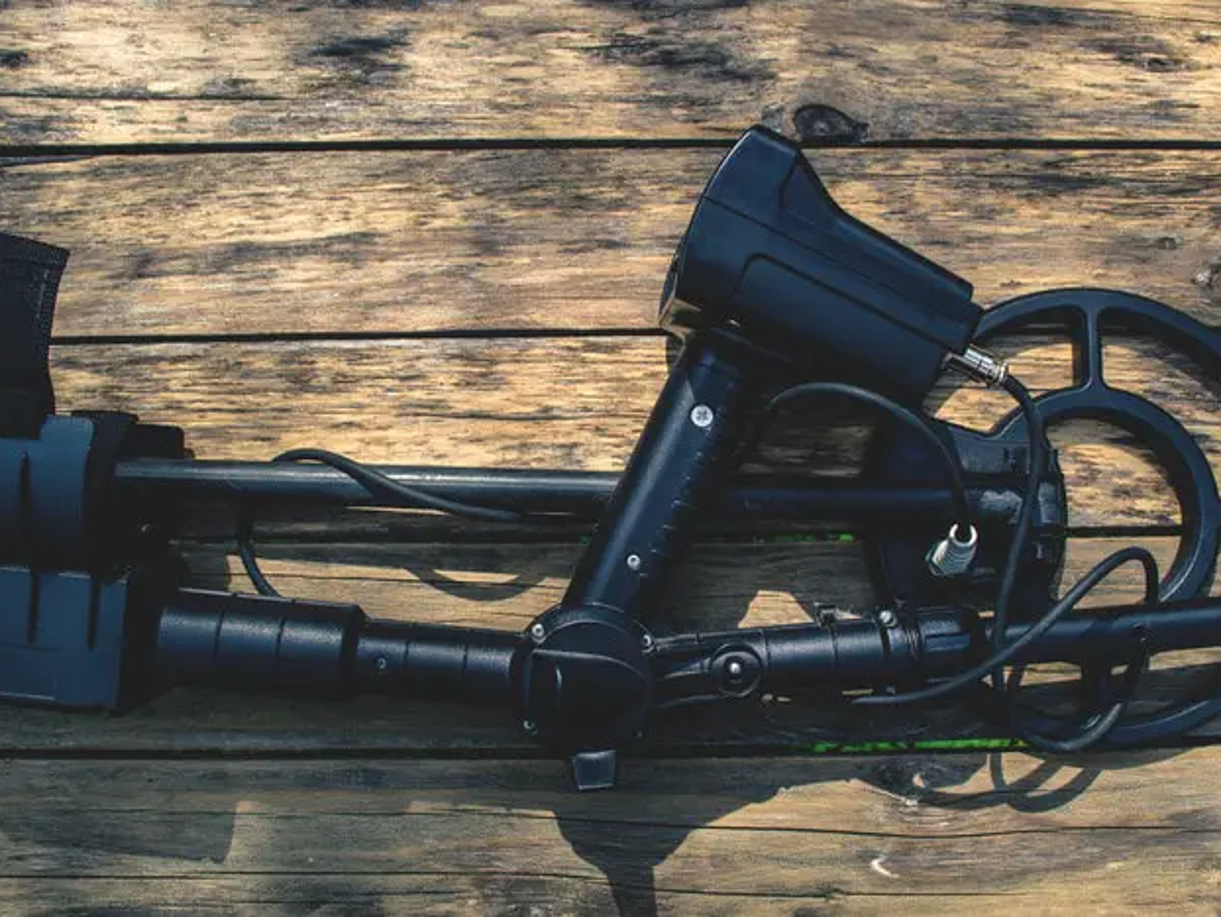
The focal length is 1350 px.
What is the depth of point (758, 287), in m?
0.71
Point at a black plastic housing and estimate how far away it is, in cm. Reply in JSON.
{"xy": [811, 277], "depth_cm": 70.7}
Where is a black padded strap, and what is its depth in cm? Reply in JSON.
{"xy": [16, 315], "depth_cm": 72.9}
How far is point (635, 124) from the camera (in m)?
0.85
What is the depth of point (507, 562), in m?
0.81
